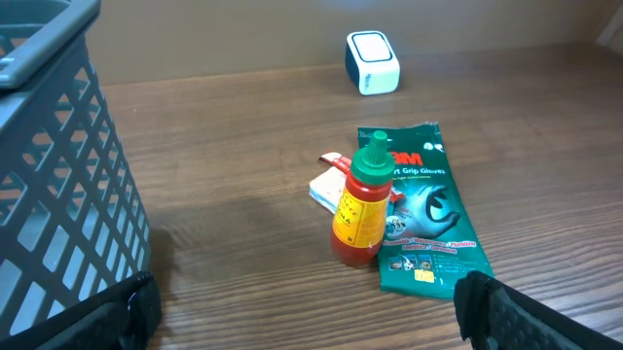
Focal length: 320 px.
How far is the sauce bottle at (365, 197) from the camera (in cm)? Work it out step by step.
Physical span ≈ 4.4 cm
Edge pixels: (343, 192), (386, 203)
Span in pixels = √((386 − 343)² + (203 − 192)²) = 44 px
Distance = focal length × physical span ÷ span in pixels = 320 × 4.4 ÷ 44 = 32.0 cm
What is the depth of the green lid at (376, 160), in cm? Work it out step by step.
Physical span ≈ 3.7 cm
Edge pixels: (363, 148), (393, 176)
Span in pixels = √((393 − 363)² + (176 − 148)²) = 41 px
Distance = focal length × physical span ÷ span in pixels = 320 × 3.7 ÷ 41 = 28.9 cm
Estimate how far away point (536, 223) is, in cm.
43.6
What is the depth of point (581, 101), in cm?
66.8
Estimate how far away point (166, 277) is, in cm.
36.9
